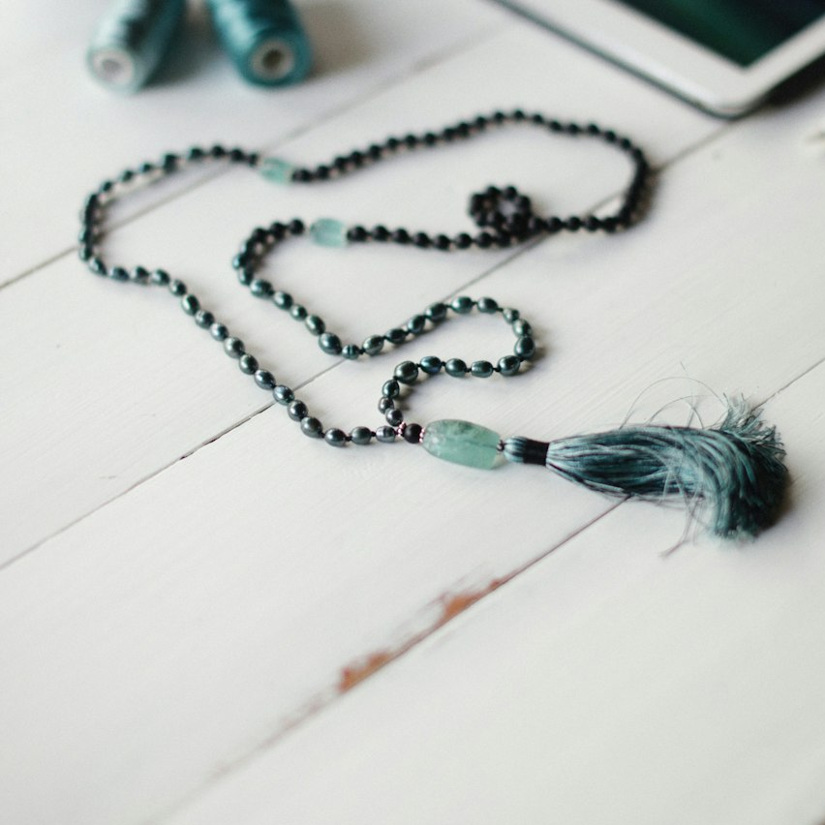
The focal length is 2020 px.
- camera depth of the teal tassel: 20 inches.
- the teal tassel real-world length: 3 inches.
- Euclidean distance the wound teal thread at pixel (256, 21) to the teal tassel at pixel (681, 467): 8 inches.
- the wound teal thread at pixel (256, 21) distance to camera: 24 inches.
